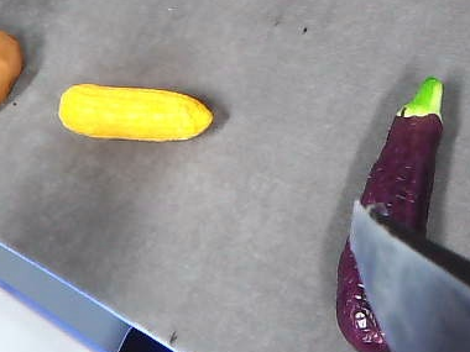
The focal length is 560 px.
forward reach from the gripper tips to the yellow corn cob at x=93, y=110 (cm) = 30
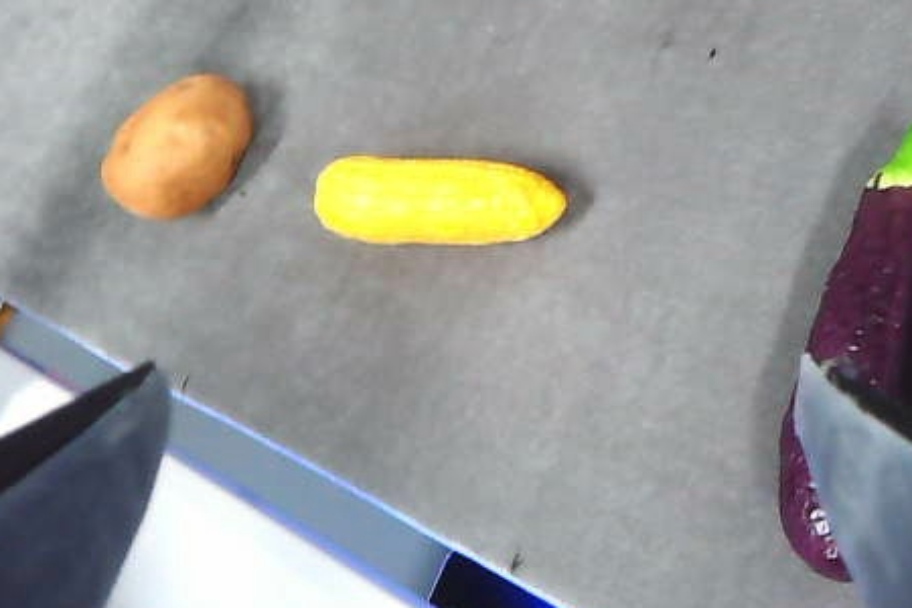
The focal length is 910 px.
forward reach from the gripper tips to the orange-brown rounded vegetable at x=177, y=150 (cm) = 37
